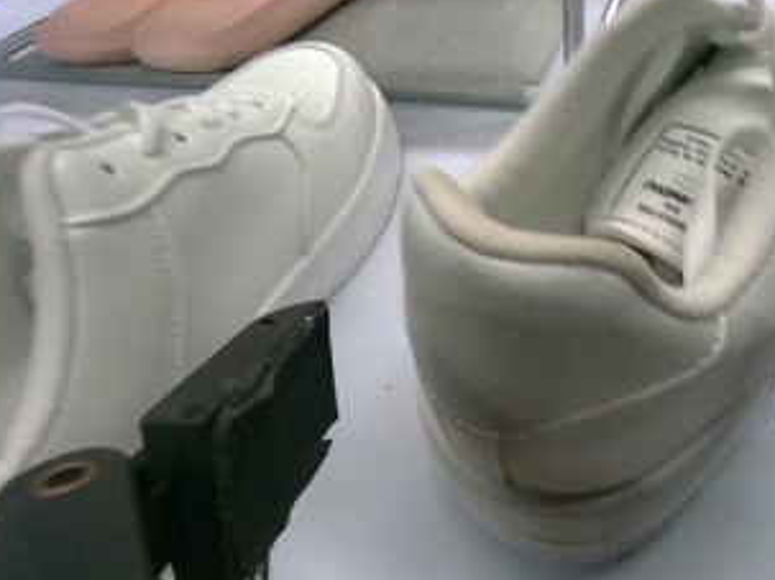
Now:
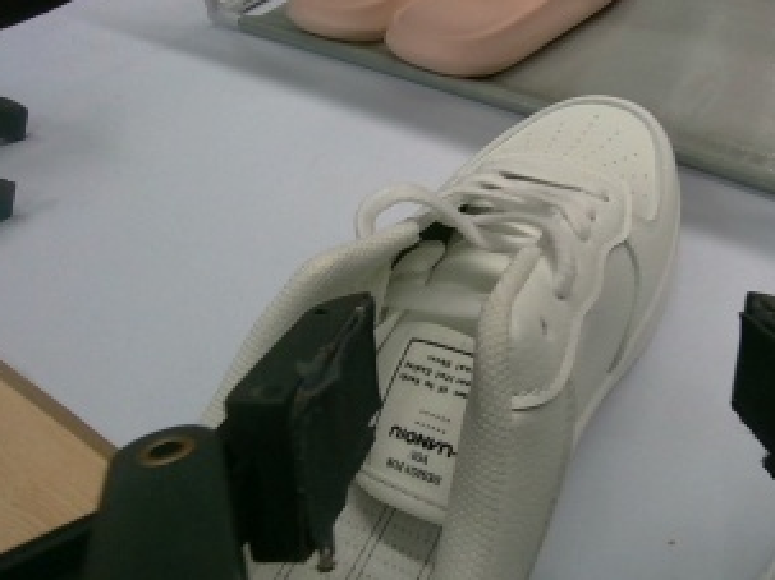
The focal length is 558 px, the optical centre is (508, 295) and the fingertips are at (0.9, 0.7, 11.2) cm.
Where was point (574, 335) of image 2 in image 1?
[161, 181]
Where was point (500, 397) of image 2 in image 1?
[47, 216]
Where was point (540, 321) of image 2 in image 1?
[102, 163]
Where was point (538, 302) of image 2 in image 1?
[111, 155]
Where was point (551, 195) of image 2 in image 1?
[186, 102]
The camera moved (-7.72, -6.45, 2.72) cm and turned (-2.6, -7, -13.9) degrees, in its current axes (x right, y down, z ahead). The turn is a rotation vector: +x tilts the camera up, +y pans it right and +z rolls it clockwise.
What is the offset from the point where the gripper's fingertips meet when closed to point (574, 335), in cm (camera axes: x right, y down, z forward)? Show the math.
Match in image 1: (161, 181)
Lens distortion: small
With the camera's turn undone = (161, 181) rotated by (2.6, 7, 13.9) degrees = (283, 94)
Parallax in x = 283 - 574 = -291 px
Pixels from centre = 283 - 508 = -225 px
Depth = (focal length · move right - pixels from centre · move ahead) / parallax = (558 · (-7.72) - (-225) · 2.72) / (-291) = (-4307.76 - (-612)) / (-291) = -3695.76 / (-291) = 12.7 cm
Right of the camera = (x - centre x) · depth / focal length = (574 - 508) · 12.7 / 558 = 1.5 cm
Down from the camera = (y - centre y) · depth / focal length = (335 - 295) · 12.7 / 558 = 0.9 cm
From the fingertips = (right, down, depth) - fingertips = (1.5, 0.9, 12.7) - (0.9, 0.7, 11.2) = (0.6, 0.2, 1.5) cm
Between the fingers? maybe
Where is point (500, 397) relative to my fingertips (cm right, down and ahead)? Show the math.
Match in image 1: (47, 216)
Lens distortion: small
With the camera's turn undone = (47, 216) rotated by (2.6, 7, 13.9) degrees = (179, 105)
Parallax in x = 179 - 500 = -321 px
Pixels from centre = 179 - 508 = -329 px
Depth = (focal length · move right - pixels from centre · move ahead) / parallax = (558 · (-7.72) - (-329) · 2.72) / (-321) = (-4307.76 - (-894.88)) / (-321) = -3412.88 / (-321) = 10.6 cm
Right of the camera = (x - centre x) · depth / focal length = (500 - 508) · 10.6 / 558 = -0.2 cm
Down from the camera = (y - centre y) · depth / focal length = (397 - 295) · 10.6 / 558 = 1.9 cm
From the fingertips = (right, down, depth) - fingertips = (-0.2, 1.9, 10.6) - (0.9, 0.7, 11.2) = (-1.1, 1.2, -0.6) cm
Between the fingers? maybe
